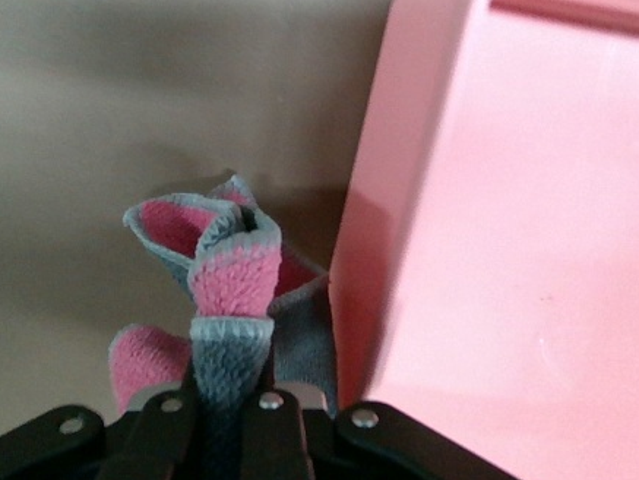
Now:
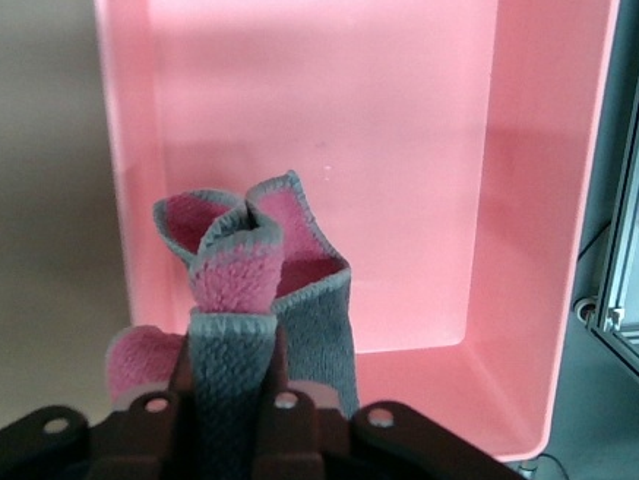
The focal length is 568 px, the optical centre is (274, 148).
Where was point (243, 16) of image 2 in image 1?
[505, 115]
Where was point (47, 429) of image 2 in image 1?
on the gripper
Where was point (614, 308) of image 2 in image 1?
hidden
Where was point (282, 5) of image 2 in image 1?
[561, 109]
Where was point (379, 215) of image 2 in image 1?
[587, 397]
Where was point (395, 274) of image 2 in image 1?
[580, 469]
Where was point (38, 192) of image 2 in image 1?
[151, 292]
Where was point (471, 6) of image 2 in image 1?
out of view
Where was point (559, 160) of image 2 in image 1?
out of view
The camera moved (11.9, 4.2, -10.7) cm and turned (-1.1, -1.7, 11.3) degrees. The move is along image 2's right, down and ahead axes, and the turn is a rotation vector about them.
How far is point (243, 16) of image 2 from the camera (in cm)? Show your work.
Same point in image 1: (505, 115)
Lens distortion: small
Without the rotation = (505, 115) rotated by (1.1, 1.7, -11.3) degrees = (513, 57)
Shift in x = 513 - 243 = 270 px
Pixels from centre = 513 - 274 = 239 px
Depth = (focal length × move right - pixels from centre × move ahead) / shift = (568 × 11.9 - 239 × (-10.7)) / 270 = (6759.2 - (-2557.3)) / 270 = 9316.5 / 270 = 34.5 cm
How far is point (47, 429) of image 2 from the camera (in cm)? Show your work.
Same point in image 1: it moves with the camera, so can't triangulate
Depth by eye ≈ 10.6 cm
